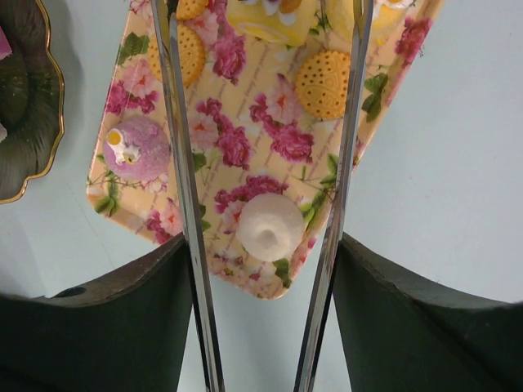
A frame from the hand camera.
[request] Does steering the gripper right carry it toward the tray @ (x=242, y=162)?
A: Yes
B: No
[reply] B
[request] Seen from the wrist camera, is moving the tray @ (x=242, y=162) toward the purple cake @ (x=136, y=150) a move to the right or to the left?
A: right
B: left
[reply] B
